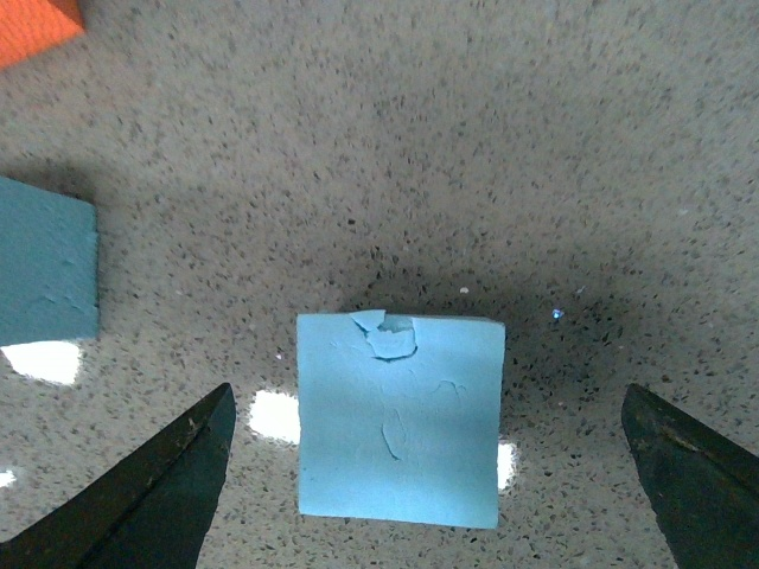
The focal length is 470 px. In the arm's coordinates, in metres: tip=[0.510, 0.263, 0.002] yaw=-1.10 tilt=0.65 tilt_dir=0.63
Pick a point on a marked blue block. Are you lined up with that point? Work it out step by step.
Marked blue block: at (399, 391)
Where the gripper would land if it went straight down: (420, 384)
Offset right in the picture ≈ -0.006 m
Offset up in the picture ≈ -0.003 m
Picture right, in the arm's axes = (cos(yaw), sin(yaw)) = (cos(-1.10), sin(-1.10)) = (0.454, -0.891)
Picture up, in the arm's axes = (-sin(yaw), cos(yaw)) = (0.891, 0.454)
Move = offset right × picture right + offset up × picture up = -0.006 × (0.454, -0.891) + (-0.003) × (0.891, 0.454) = (-0.005, 0.004) m
Goal = tip + move = (0.510, 0.263) + (-0.005, 0.004) = (0.505, 0.267) m
Distance to move = √((-0.005)² + 0.004²) = 0.006 m
Lined up (within 0.02 m)? 0.006 < 0.02, so yes
